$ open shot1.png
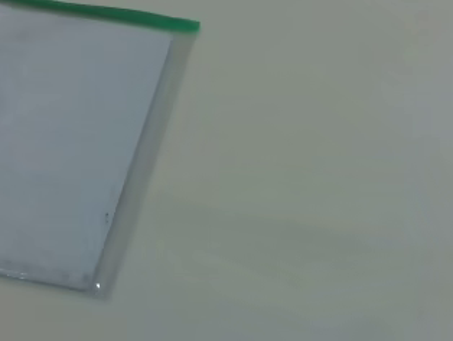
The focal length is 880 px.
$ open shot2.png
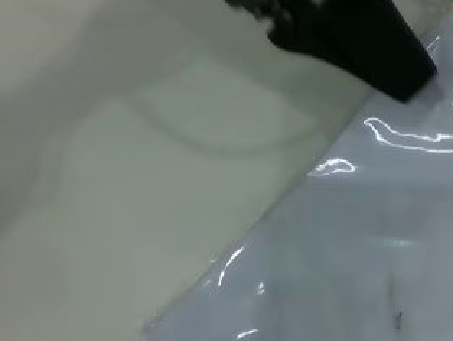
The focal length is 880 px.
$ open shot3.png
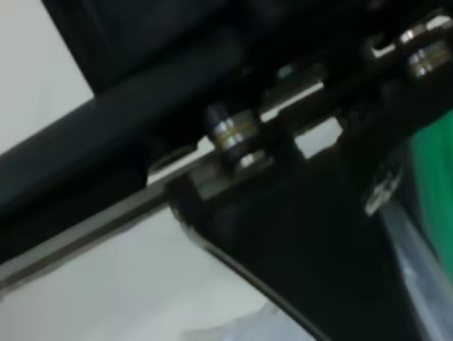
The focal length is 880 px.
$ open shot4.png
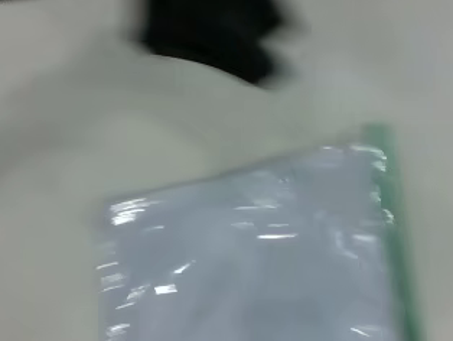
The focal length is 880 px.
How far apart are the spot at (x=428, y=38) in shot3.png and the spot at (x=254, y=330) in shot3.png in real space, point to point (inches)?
It's about 9.2in.
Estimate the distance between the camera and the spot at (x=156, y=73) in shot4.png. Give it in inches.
Roughly 29.6in from the viewpoint.
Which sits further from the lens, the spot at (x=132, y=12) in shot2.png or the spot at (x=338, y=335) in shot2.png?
The spot at (x=132, y=12) in shot2.png is the farther one.
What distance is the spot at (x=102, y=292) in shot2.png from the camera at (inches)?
Estimated at 18.1in.
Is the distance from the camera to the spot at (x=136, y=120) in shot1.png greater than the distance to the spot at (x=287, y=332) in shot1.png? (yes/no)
yes
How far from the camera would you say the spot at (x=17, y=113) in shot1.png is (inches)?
It's roughly 23.1in from the lens.
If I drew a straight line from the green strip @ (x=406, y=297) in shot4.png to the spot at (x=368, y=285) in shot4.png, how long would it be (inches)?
Roughly 1.1in.
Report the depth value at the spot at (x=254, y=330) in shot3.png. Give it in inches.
It's roughly 14.2in from the lens.
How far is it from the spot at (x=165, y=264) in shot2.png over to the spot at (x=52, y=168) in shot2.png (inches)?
Roughly 4.2in.
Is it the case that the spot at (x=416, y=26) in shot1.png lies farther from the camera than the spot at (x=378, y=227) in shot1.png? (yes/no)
yes
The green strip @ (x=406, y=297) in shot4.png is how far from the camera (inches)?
24.9in or so.
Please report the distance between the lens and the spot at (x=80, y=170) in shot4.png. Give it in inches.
Close to 28.6in.
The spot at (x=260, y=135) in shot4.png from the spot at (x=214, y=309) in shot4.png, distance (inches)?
I get 5.8in.
